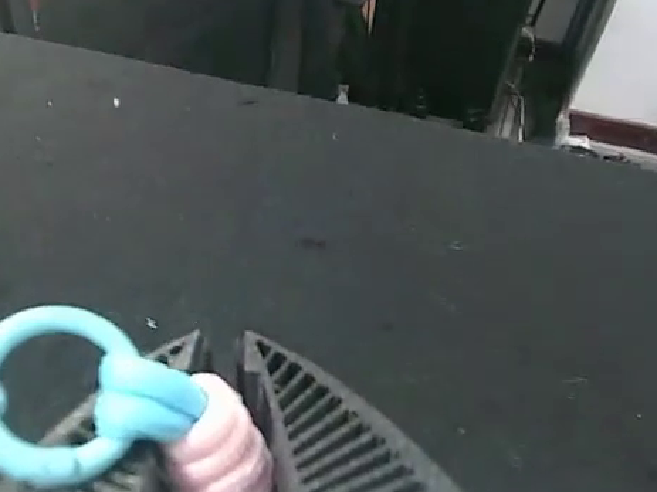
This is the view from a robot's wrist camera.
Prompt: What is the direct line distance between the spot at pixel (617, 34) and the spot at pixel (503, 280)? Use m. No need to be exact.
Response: around 1.30 m

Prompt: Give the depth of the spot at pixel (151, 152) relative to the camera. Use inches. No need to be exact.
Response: around 14 in

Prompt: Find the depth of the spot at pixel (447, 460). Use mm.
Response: around 243 mm

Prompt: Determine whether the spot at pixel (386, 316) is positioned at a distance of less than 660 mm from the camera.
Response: yes

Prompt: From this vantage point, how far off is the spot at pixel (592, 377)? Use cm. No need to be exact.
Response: around 27 cm

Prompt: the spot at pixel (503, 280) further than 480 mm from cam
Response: no

